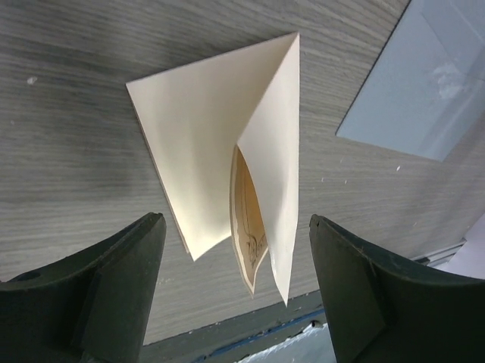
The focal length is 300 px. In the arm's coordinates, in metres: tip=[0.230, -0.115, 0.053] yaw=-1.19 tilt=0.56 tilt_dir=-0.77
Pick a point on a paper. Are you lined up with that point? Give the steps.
Paper: pixel (217, 116)
Where the gripper would land: (236, 219)
Error right in the image ~ 0.012 m, ignoring height (the point only appears left of the landing spot because of the viewpoint)
Error up in the image ~ 0.035 m
Image right, in the arm's axes = (cos(yaw), sin(yaw)) = (cos(-1.19), sin(-1.19)) = (0.372, -0.928)
Image up, in the arm's axes = (-sin(yaw), cos(yaw)) = (0.928, 0.372)
Move = error right * image right + error up * image up = 0.012 * (0.372, -0.928) + 0.035 * (0.928, 0.372) = (0.037, 0.002) m
Goal = tip + move = (0.230, -0.115) + (0.037, 0.002) = (0.267, -0.113) m
Distance to move = sqrt(0.037**2 + 0.002**2) = 0.037 m
Lined up (within 0.02 m)? 0.037 >= 0.02, so no
